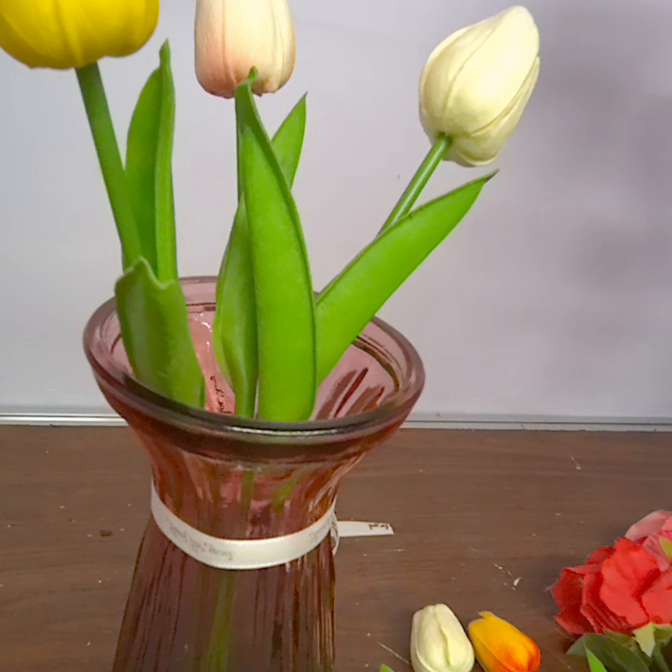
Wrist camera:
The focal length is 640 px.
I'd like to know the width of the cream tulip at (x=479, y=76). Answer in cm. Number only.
3.3
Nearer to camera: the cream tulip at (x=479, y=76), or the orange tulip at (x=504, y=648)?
cream tulip
